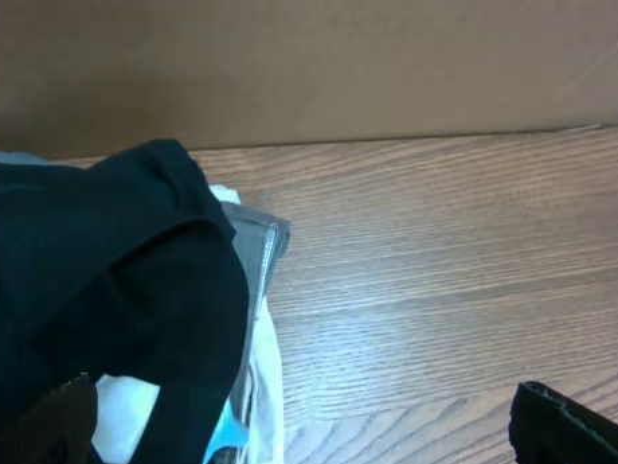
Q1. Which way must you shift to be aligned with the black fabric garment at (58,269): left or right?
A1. left

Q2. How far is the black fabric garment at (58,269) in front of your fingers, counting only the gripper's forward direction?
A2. approximately 6.7 cm

